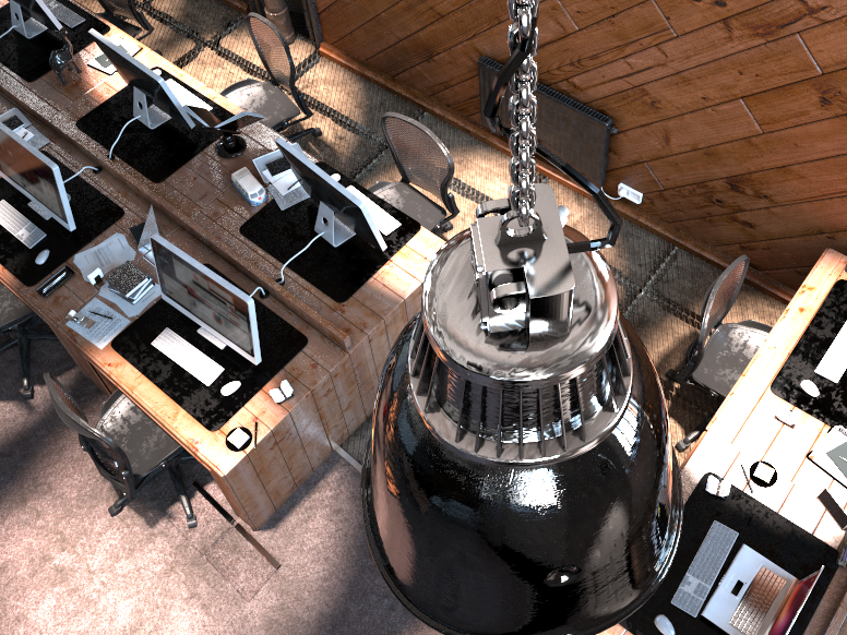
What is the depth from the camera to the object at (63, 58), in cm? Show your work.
Opposite edges: (61, 32), (79, 74)
Real span parallel to the image plane ≈ 30.0 cm
Span in pixels = √((79 − 61)² + (74 − 32)²) = 46 px
Focal length ≈ 970 px
Distance = focal length × real span ÷ span in pixels = 970 × 30.0 ÷ 46 = 632.6 cm
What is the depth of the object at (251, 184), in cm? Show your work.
Opposite edges: (235, 171), (263, 203)
Real span parallel to the image plane ≈ 25.0 cm
Span in pixels = √((263 − 235)² + (203 − 171)²) = 43 px
Distance = focal length × real span ÷ span in pixels = 970 × 25.0 ÷ 43 = 564.0 cm
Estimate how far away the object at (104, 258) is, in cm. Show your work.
Opposite edges: (80, 271), (128, 243)
Real span parallel to the image plane ≈ 31.9 cm
Span in pixels = √((128 − 80)² + (271 − 243)²) = 56 px
Distance = focal length × real span ÷ span in pixels = 970 × 31.9 ÷ 56 = 552.6 cm
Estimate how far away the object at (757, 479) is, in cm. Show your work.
Opposite edges: (745, 476), (777, 476)
Real span parallel to the image plane ≈ 15.2 cm
Span in pixels = 777 − 745 = 32 px
Distance = focal length × real span ÷ span in pixels = 970 × 15.2 ÷ 32 = 460.8 cm
